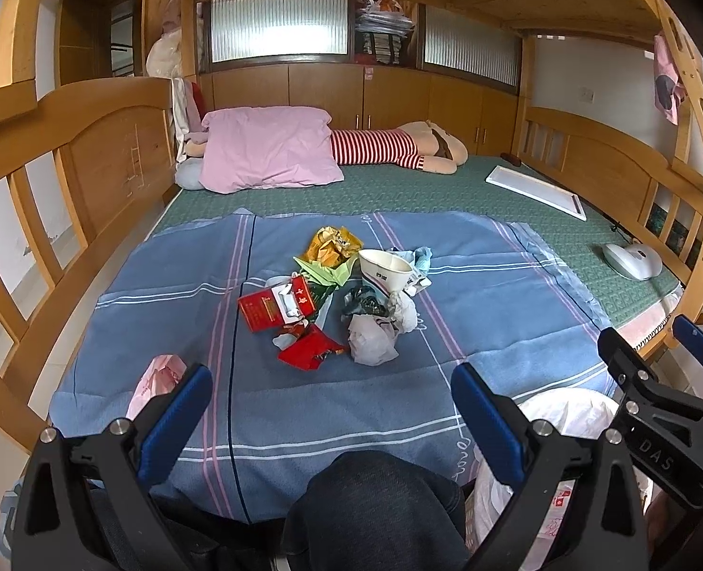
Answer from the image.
(1) For this image, is the spot at (328, 513) less than 13 cm away from the camera?
Solution: nope
(2) Tell me the distance from the camera to the spot at (187, 499). (in centimetres) Reply in plain English.
Solution: 22.2 cm from the camera.
(3) Camera-to-spot at (444, 412) range, in centimetres? Reply in plain English.
Solution: The camera is 33.2 cm from the spot at (444, 412).
(4) For the log: distance between the spot at (444, 412) and the spot at (524, 138), in centimetres? Reply in plain English.
Solution: Best guess: 191.9 cm.
(5) Depth of the spot at (524, 138) from the viewer, in centimetres? Reply in plain English.
Solution: Approximately 150.3 cm.
(6) What depth would a depth sensor at the camera report for the spot at (145, 347), in centimetres? Reply in plain English.
Solution: The camera is 37.0 cm from the spot at (145, 347).
(7) Compare the spot at (93, 338) with the spot at (148, 198): which one is closer to the camera? Reply in plain English.
Solution: The spot at (93, 338) is closest.
(8) Next, the distance between the spot at (187, 499) and the spot at (328, 513). (in centimetres) Reply in plain English.
Solution: roughly 18.9 cm
